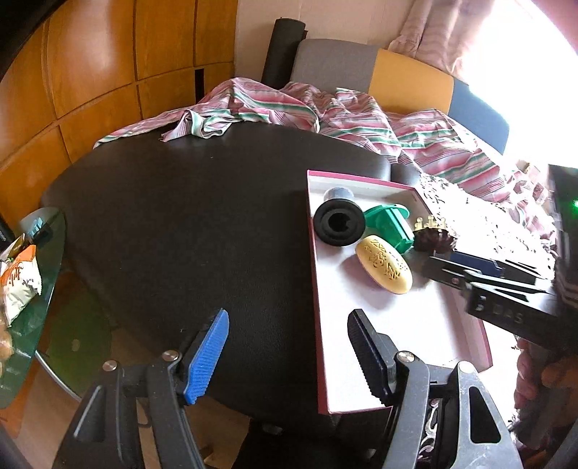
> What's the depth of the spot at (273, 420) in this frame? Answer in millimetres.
In camera coordinates, the spot at (273, 420) has a depth of 140 millimetres.
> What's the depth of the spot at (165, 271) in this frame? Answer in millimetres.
In camera coordinates, the spot at (165, 271) has a depth of 219 millimetres.
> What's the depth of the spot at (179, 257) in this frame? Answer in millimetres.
In camera coordinates, the spot at (179, 257) has a depth of 233 millimetres.
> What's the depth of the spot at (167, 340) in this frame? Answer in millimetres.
In camera coordinates, the spot at (167, 340) has a depth of 172 millimetres.
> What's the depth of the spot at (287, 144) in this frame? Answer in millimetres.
In camera coordinates, the spot at (287, 144) has a depth of 442 millimetres.
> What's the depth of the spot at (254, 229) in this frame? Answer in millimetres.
In camera coordinates, the spot at (254, 229) has a depth of 270 millimetres.
